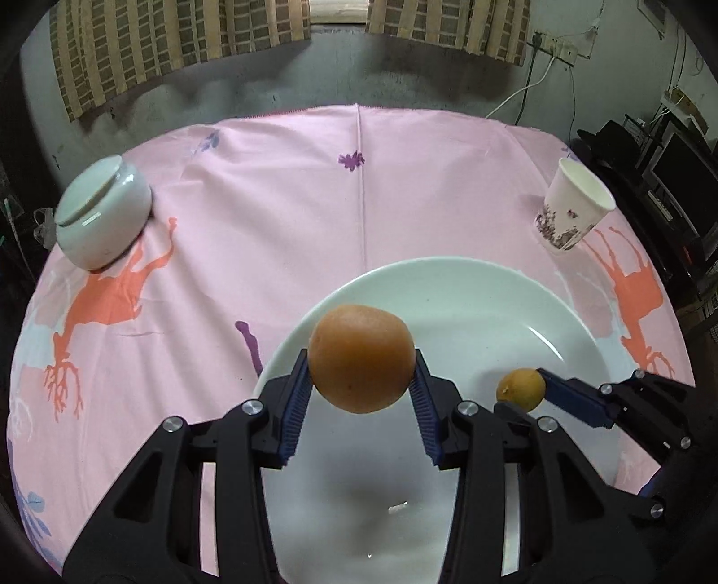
Looking through the camera, which side of the paper cup does the tan round fruit @ (360, 353) sit on, left or right?

left

Counting items across the picture from one side, which side, left or right, should you count from for the tan round fruit @ (360, 353) to be counted before the paper cup?

left

Does `assert z(the tan round fruit @ (360, 353)) <= z(the paper cup)` pass, with z the distance along the camera's optical axis?

yes

Switching sharp focus from the paper cup to the tan round fruit @ (360, 353), should the focus distance move farther or nearer?

nearer

